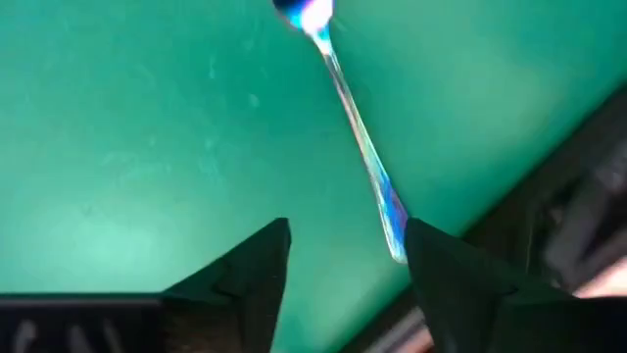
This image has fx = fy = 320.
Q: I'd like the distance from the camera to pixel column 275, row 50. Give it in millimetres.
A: 133 millimetres
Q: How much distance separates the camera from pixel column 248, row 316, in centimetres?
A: 6.6 centimetres
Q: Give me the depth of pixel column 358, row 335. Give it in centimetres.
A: 22.2 centimetres
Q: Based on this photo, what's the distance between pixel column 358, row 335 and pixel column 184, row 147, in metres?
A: 0.171 metres
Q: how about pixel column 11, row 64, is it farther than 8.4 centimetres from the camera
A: yes
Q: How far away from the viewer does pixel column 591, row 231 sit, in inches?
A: 6.3 inches
